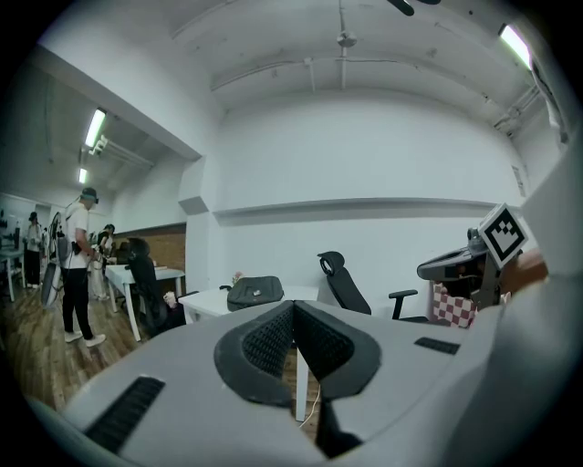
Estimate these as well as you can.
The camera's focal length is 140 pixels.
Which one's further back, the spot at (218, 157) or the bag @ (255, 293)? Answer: the spot at (218, 157)
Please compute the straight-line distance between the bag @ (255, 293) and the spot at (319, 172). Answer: 1105 millimetres
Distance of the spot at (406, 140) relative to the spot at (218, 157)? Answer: 2157 millimetres
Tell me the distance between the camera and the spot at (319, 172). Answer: 1173 millimetres
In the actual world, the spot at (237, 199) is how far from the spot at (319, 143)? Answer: 1000 millimetres
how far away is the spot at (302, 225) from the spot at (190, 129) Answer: 1614 millimetres
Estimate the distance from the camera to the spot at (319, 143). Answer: 1205 millimetres
